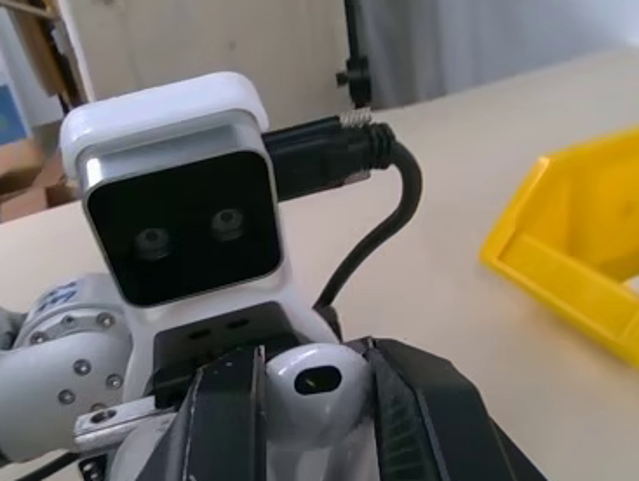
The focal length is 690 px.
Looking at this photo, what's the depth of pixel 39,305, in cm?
24.8 cm.

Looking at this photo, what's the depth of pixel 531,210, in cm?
40.1 cm.

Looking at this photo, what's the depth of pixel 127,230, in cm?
14.6 cm.

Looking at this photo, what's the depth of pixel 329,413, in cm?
9.5 cm.

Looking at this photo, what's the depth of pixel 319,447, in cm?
9.8 cm.

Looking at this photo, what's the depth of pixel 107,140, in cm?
14.7 cm.

